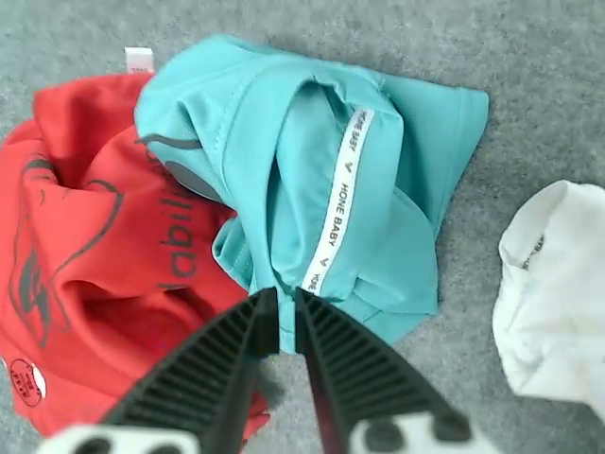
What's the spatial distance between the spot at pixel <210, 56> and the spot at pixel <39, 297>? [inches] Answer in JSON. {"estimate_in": 5.7}
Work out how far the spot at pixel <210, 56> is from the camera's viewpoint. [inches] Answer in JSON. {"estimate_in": 8.5}
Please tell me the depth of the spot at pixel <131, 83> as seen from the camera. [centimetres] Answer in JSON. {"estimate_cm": 24.3}
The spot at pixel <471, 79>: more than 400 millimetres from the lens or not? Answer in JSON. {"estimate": false}
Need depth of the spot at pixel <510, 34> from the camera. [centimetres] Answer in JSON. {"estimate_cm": 27.1}
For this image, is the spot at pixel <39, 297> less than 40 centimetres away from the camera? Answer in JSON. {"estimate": true}
